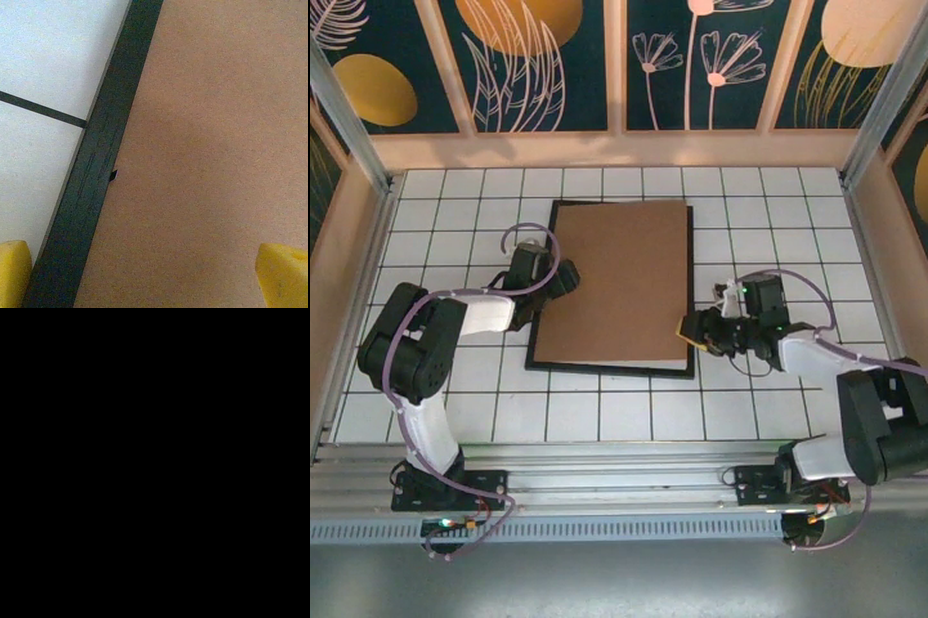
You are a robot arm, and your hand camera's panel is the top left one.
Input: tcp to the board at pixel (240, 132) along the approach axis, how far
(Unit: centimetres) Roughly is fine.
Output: Approx. 8cm.
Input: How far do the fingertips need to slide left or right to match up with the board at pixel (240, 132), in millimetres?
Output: 58mm to the right.
